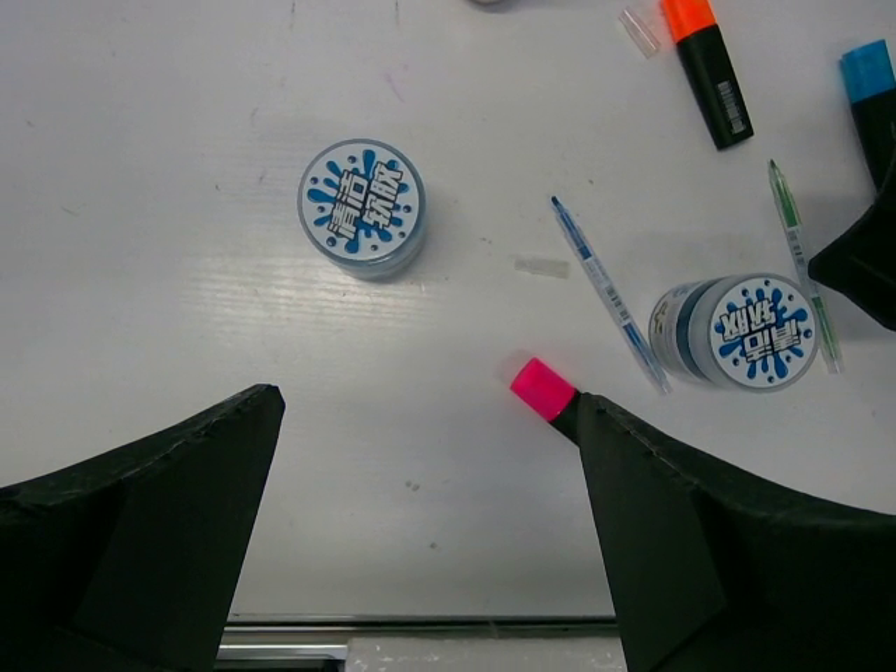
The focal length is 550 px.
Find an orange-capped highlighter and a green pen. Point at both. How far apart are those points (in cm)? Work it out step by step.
Orange-capped highlighter: at (702, 49), depth ~ 33.8 cm
Green pen: at (791, 223), depth ~ 35.8 cm
Difference across the image ~ 12.4 cm
Depth difference = 35.8 - 33.8 = 2.0 cm
Straight-line distance = sqrt(difference across the image**2 + depth difference**2) = sqrt(12.4**2 + 2.0**2) = 12.6 cm
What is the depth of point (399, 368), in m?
0.34
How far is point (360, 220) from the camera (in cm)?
27.2
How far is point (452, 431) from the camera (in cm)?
34.6
